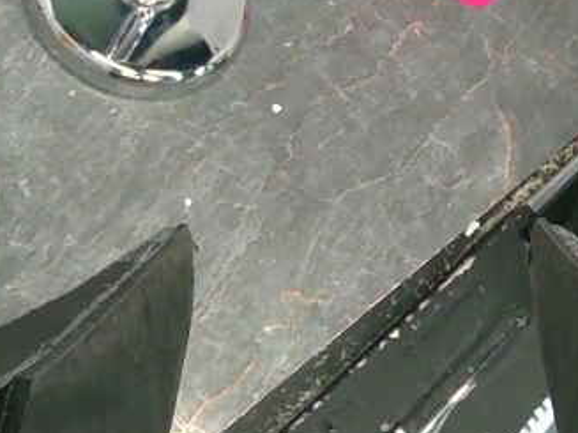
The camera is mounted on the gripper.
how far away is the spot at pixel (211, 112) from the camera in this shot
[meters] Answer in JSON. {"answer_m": 0.515}
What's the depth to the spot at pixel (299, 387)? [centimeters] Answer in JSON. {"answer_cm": 48.4}
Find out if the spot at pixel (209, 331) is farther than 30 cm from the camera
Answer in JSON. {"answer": true}
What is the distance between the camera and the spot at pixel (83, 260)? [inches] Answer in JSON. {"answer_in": 17.9}
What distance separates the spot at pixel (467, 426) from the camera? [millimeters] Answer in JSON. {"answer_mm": 518}
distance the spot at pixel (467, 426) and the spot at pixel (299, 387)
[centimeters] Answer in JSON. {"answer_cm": 12.3}
